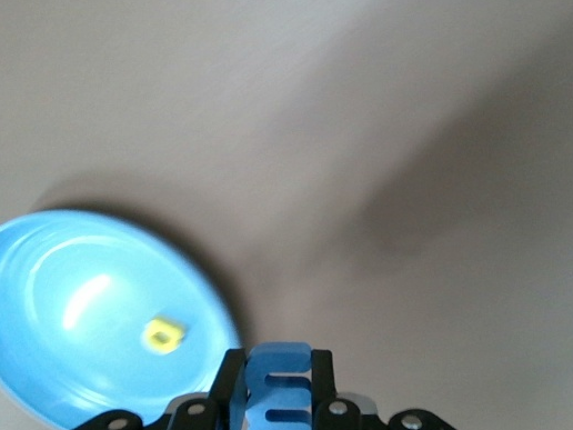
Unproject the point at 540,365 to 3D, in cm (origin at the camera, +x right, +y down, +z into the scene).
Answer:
(16.1, 9.5, 26.5)

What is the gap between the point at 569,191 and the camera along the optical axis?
0.727 ft

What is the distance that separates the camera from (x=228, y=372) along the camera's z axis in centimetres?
14.2

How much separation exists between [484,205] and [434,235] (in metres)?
0.032

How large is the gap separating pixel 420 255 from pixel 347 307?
0.058 m

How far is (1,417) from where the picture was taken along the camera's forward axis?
15.12 inches

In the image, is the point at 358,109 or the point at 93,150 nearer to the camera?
the point at 358,109

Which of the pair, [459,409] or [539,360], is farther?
[459,409]

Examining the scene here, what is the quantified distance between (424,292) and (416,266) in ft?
0.063

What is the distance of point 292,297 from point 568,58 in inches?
7.88

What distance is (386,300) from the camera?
26.7 centimetres

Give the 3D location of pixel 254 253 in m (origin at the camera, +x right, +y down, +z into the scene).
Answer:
(-0.020, 0.024, 0.272)

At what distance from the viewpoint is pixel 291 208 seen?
0.255 meters

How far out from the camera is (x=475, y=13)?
0.199m

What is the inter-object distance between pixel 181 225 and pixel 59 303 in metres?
0.118

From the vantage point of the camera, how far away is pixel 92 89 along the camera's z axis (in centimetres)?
25.0

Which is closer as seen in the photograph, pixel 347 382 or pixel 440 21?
pixel 440 21

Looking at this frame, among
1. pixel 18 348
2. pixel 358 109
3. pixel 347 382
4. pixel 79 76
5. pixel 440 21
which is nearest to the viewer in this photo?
pixel 440 21

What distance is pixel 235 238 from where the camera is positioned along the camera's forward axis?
0.270 metres

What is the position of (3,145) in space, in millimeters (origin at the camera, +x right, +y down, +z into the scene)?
(-177, -44, 276)

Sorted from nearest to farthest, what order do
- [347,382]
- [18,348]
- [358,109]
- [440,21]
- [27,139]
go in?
[440,21]
[358,109]
[27,139]
[347,382]
[18,348]

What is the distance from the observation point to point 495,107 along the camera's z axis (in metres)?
0.213

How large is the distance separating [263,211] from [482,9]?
0.510ft
